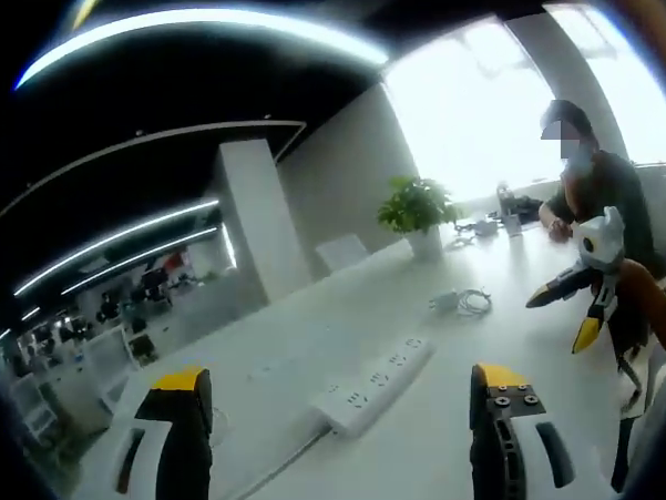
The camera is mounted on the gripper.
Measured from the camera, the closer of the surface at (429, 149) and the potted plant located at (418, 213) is the potted plant located at (418, 213).
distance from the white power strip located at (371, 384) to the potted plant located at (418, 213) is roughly 698mm
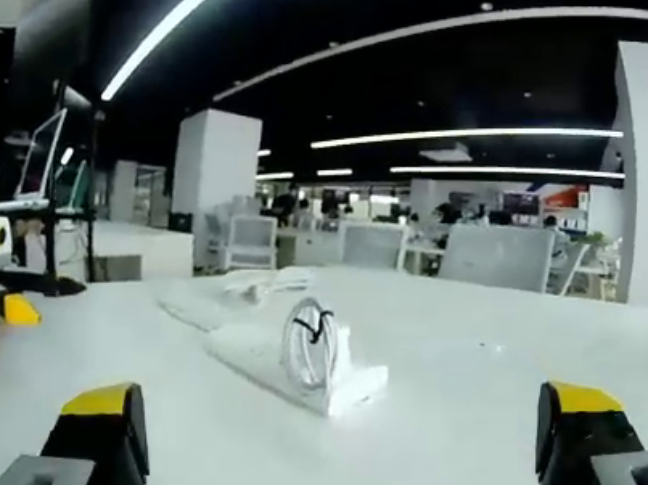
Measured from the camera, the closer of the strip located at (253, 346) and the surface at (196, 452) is the surface at (196, 452).
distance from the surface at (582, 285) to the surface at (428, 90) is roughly 2699mm
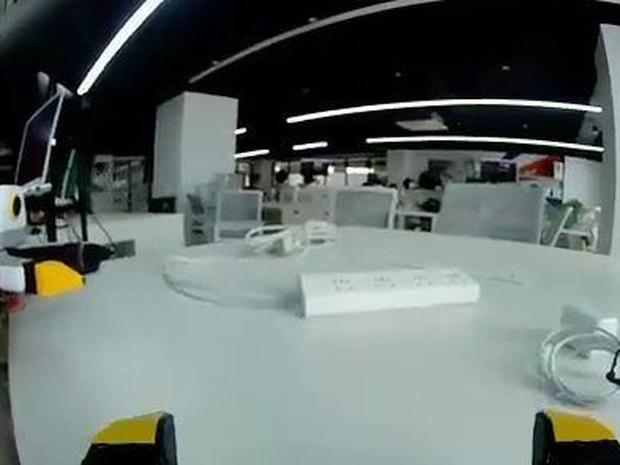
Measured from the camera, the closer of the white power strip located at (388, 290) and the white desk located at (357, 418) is the white desk.
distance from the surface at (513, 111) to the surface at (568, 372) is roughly 4813mm
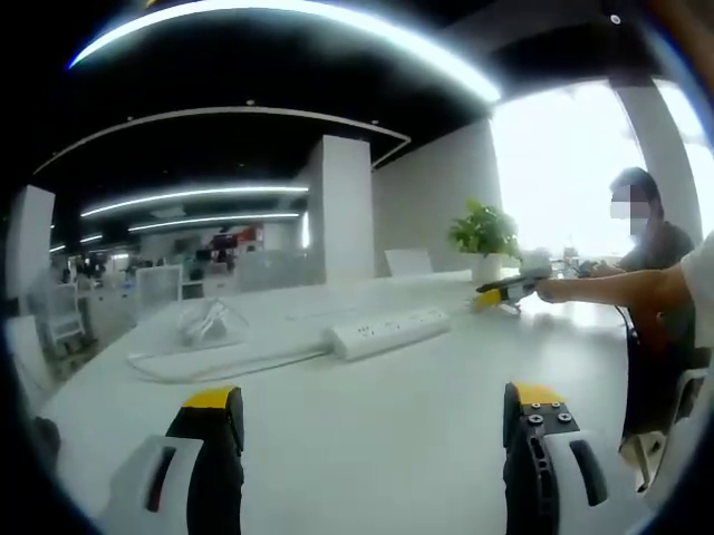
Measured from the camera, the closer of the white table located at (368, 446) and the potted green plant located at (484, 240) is the white table.
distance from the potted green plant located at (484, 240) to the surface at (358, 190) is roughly 2297mm
